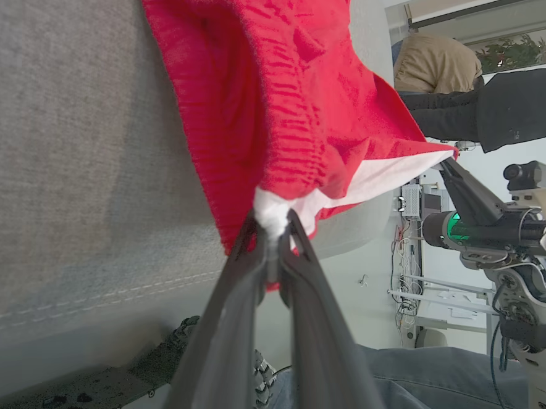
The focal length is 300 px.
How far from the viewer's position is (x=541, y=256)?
0.888 feet

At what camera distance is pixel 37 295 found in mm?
94

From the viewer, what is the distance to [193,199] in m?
0.142

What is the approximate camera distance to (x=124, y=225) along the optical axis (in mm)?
115

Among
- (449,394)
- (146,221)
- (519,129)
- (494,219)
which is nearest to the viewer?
(146,221)

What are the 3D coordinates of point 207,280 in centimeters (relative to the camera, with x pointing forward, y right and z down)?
(16.8, -3.6, 4.3)

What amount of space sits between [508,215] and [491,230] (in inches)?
0.76

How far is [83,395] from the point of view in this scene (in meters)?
0.313

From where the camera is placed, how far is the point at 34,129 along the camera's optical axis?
8.3cm

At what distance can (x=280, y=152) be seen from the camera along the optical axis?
3.61 inches

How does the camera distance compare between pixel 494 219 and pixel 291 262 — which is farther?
pixel 494 219

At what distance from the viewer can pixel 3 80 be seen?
0.243ft

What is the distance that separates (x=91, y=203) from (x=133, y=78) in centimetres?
4.7

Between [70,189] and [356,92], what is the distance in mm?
250

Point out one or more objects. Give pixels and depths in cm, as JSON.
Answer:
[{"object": "shorts", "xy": [271, 93], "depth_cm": 9.1}, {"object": "person", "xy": [543, 105], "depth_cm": 142.4}]

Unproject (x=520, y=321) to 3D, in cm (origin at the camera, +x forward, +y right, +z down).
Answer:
(31.6, 25.8, 12.2)

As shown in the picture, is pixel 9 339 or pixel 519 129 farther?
pixel 519 129

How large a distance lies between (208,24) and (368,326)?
1960 millimetres
